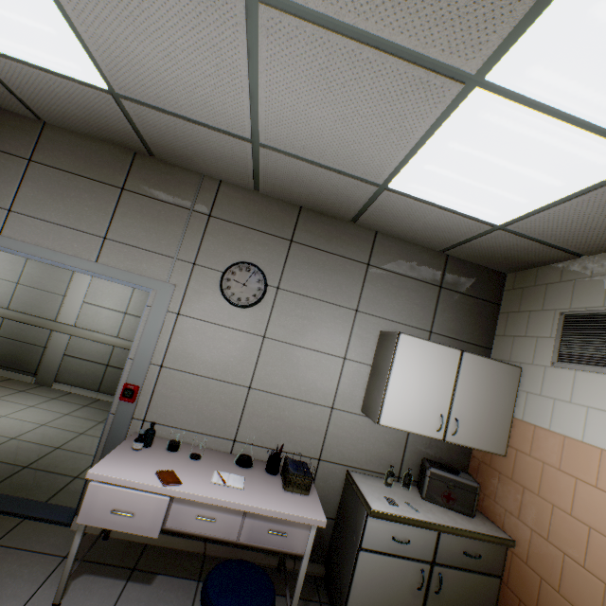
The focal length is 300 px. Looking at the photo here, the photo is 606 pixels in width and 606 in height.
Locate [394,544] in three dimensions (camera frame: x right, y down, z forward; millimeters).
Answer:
(691, 1831, 2293)

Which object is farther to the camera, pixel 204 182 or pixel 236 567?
pixel 204 182

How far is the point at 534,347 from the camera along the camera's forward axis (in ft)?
8.92

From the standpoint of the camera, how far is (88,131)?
8.86 feet

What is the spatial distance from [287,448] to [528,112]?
2906 millimetres

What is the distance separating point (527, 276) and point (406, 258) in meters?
1.18

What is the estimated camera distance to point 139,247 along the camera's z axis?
9.15ft

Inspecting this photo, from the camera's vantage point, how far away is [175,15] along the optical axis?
1394 millimetres

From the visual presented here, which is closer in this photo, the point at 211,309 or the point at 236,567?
the point at 236,567

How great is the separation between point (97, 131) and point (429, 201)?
289cm

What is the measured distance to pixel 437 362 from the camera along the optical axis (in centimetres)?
263

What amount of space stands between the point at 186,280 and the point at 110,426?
1423mm

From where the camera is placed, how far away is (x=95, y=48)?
173 centimetres

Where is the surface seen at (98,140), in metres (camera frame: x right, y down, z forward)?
(-1.90, -1.51, 2.81)

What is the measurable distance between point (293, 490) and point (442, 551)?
1244 millimetres

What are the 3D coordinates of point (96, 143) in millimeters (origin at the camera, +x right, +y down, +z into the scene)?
(-1918, -1479, 2809)

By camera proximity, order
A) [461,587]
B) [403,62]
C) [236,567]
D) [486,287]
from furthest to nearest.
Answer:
[486,287] > [461,587] > [236,567] > [403,62]

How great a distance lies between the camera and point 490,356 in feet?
10.4

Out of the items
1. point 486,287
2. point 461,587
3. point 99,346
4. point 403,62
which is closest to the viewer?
point 403,62

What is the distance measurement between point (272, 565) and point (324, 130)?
11.6ft

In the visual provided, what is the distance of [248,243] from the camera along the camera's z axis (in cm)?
293

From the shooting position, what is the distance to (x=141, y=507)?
1921 mm

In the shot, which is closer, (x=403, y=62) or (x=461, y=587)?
(x=403, y=62)
